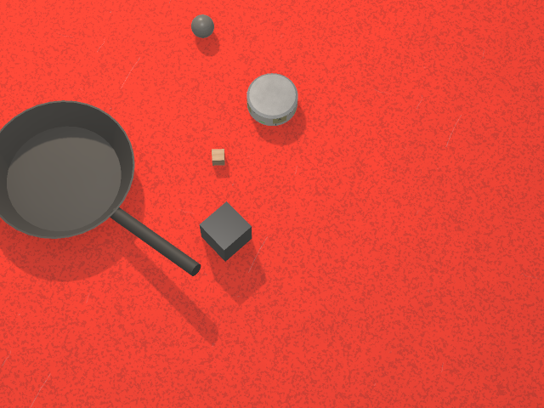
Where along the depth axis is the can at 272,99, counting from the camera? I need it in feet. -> about 5.2 feet
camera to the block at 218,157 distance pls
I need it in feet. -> about 5.1 feet
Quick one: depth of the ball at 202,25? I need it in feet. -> about 5.3 feet
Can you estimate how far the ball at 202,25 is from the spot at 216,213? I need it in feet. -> about 1.2 feet
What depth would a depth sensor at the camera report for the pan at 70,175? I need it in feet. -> about 5.1 feet
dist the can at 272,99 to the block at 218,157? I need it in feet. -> about 0.4 feet
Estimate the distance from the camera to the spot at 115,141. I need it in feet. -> about 5.1 feet
